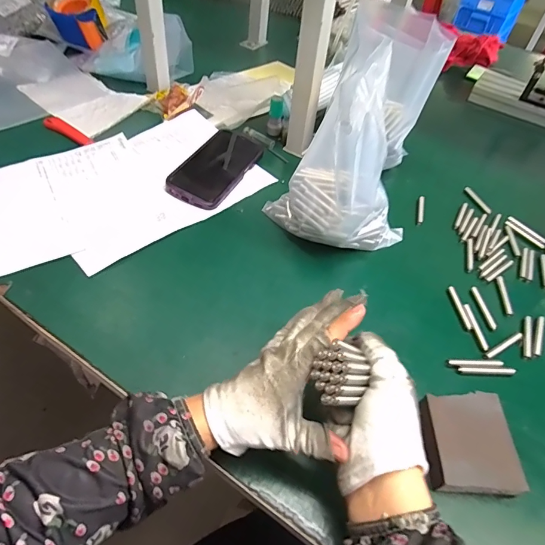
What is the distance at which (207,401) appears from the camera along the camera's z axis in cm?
30.5

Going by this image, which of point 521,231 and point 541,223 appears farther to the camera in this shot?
point 541,223

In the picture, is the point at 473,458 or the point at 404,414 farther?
the point at 473,458

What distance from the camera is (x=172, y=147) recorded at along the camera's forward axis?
0.625m

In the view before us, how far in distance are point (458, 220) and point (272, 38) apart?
0.879 metres

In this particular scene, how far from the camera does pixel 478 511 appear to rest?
33.2cm

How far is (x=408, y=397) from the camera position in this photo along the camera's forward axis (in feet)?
0.960

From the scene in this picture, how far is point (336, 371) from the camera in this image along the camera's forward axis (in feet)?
0.927

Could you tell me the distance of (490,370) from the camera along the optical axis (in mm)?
408

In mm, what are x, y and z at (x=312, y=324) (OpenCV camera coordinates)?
(33, 43, 330)

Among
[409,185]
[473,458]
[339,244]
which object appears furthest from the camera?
[409,185]

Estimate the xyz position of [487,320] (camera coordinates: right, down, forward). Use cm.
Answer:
(24.4, 5.4, 45.2)

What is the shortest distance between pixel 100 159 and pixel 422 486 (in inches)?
22.40

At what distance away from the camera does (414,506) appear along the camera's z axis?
252mm

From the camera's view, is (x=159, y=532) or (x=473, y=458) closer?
(x=473, y=458)

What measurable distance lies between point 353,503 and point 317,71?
51.0 cm

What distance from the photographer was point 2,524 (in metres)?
0.241

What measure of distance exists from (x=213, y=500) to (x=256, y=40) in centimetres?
97.5

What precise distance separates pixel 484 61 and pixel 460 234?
62.8 centimetres

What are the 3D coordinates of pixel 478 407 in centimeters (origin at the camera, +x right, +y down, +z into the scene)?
(18.4, 12.1, 35.6)

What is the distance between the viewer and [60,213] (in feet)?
1.658

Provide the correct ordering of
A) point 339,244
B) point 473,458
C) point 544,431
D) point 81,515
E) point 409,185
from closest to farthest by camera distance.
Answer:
point 81,515 → point 473,458 → point 544,431 → point 339,244 → point 409,185

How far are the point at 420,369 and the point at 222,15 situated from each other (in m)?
1.229
